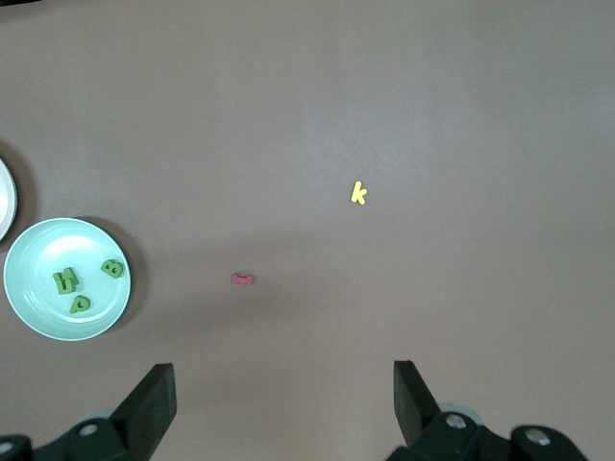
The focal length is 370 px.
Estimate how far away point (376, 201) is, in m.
0.60
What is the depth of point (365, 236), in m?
0.61
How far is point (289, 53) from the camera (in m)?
0.57
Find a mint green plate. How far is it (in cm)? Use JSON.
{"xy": [54, 245], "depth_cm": 59.8}
